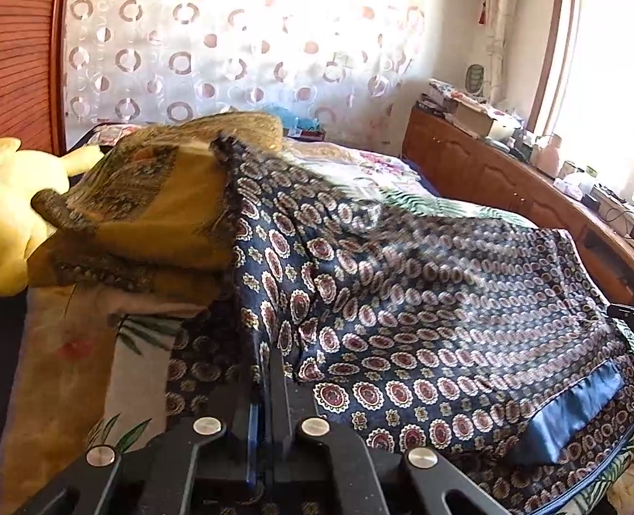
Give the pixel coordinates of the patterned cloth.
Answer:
[410, 303]

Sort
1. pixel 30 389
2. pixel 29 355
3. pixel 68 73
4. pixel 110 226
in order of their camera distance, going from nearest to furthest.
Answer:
pixel 110 226 < pixel 30 389 < pixel 29 355 < pixel 68 73

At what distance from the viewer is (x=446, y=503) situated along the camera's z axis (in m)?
0.056

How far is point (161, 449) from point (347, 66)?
7.421 ft

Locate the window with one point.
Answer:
(633,108)

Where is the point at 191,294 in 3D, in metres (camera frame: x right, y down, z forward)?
(-0.077, 0.023, 0.200)

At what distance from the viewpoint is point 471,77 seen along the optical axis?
2.106m

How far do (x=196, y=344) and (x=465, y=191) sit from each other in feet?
6.396

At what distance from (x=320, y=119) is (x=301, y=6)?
0.752 metres

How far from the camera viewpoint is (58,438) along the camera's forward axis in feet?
0.955

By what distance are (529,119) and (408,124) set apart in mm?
879

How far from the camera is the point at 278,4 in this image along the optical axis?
160.3 cm

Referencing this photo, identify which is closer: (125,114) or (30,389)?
(30,389)

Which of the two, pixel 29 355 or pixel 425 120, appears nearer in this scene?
pixel 29 355

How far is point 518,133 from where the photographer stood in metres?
1.728

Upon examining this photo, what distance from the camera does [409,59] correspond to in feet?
6.522

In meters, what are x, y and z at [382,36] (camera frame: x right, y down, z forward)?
(0.476, -1.410, 1.854)

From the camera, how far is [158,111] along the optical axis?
1.755 m

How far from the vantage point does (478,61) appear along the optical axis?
198.8 cm
